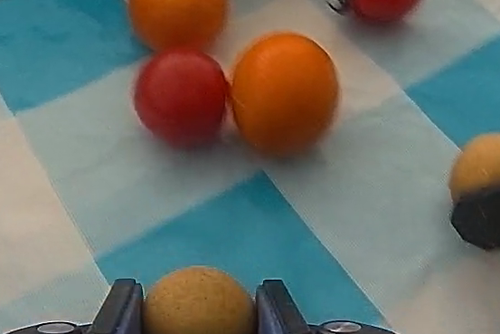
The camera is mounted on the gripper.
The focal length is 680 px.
Operator: To get to the orange at (283, 81), must the red cherry tomato at (183, 89) move right or left in the picture?
Robot: right
Operator: Is the red cherry tomato at (183, 89) narrower than 5 cm or not?
Robot: yep
Operator: Can you tell me if the orange at (283, 81) is narrow enough for a gripper that opens to 4.8 cm?
Robot: yep
